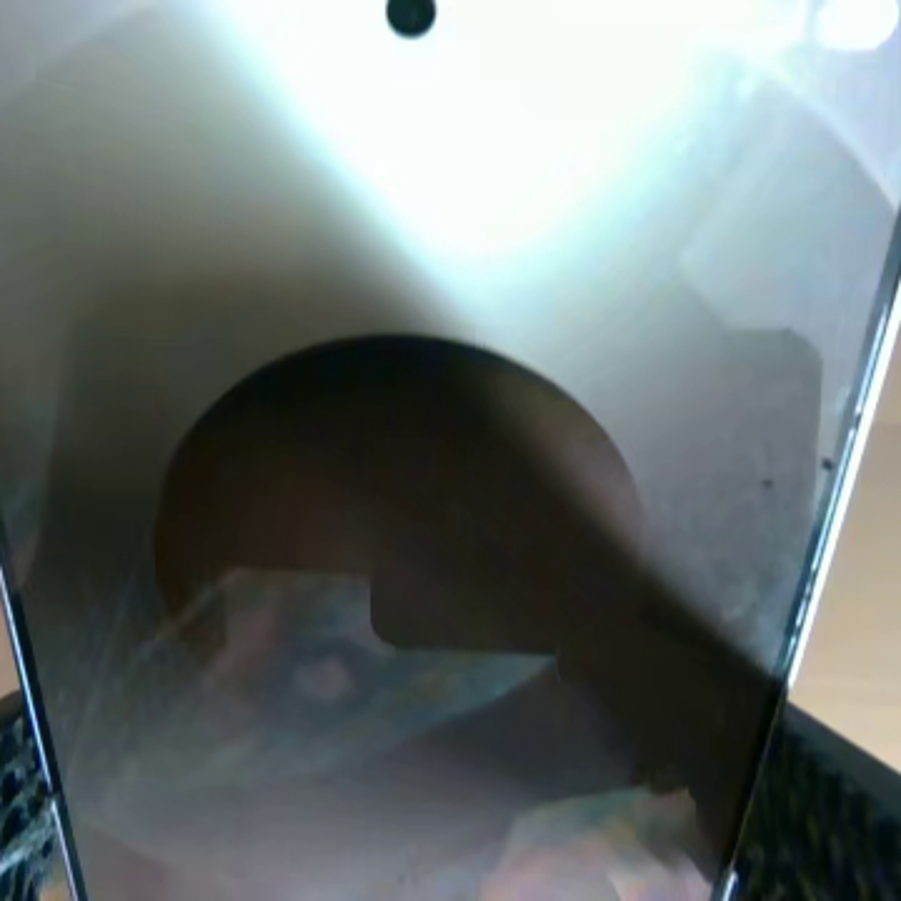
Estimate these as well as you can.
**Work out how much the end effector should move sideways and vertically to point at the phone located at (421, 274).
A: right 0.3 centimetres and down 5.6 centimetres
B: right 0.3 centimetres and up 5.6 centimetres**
B: right 0.3 centimetres and up 5.6 centimetres

